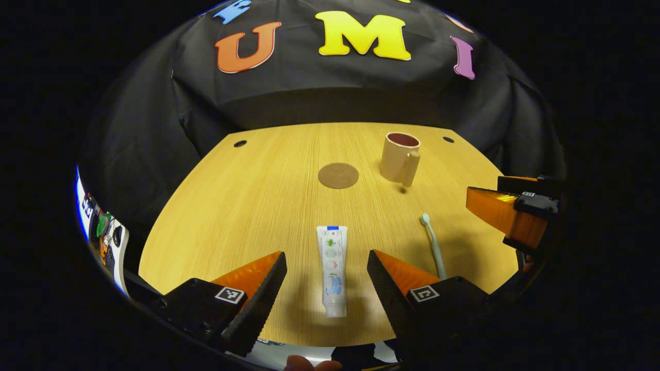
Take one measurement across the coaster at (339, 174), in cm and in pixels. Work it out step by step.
Physical size ~ 8.3 cm
Edge pixels: (317, 175), (358, 175)
Apparent size = 358 - 317 = 41 px
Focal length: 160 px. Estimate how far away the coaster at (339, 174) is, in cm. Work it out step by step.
Distance = focal length * physical size / apparent size = 160 * 8.3 / 41 = 32.4 cm
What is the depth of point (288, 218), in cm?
25.7
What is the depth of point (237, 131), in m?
0.590
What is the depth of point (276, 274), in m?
0.107
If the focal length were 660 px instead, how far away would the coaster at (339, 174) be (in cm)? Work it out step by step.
Distance = focal length * physical size / apparent size = 660 * 8.3 / 41 = 133.6 cm
